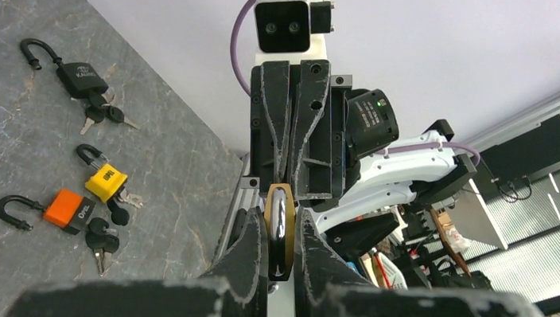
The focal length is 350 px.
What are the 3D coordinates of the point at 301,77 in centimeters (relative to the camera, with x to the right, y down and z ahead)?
(1.6, -5.7, 24.8)

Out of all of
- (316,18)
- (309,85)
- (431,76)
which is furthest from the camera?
(431,76)

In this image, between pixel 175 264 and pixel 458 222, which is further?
pixel 458 222

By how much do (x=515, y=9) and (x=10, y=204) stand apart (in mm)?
872

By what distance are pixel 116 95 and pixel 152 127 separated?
0.257ft

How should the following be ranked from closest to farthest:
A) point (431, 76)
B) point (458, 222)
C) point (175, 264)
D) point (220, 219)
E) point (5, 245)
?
point (5, 245) → point (175, 264) → point (220, 219) → point (431, 76) → point (458, 222)

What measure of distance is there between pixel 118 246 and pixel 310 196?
0.337 m

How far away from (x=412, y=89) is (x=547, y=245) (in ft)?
13.103

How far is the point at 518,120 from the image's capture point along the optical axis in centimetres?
76.9

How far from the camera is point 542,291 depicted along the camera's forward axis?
3375 millimetres

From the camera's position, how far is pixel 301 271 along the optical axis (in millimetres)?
79

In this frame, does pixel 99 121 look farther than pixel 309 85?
Yes

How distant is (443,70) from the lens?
2.419 ft

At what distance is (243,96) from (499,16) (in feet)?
1.788

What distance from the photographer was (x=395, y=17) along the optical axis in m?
0.688

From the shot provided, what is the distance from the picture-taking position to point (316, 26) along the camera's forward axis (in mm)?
277

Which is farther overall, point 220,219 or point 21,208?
point 220,219

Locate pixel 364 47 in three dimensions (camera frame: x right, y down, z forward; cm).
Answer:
(17.7, -23.1, 72.3)

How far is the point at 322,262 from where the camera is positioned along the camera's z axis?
85mm

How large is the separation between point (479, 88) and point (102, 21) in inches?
31.18

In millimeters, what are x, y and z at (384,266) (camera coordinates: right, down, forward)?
(419, 432, 1352)

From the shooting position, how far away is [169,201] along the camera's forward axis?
574mm

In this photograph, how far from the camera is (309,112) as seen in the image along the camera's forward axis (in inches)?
9.02
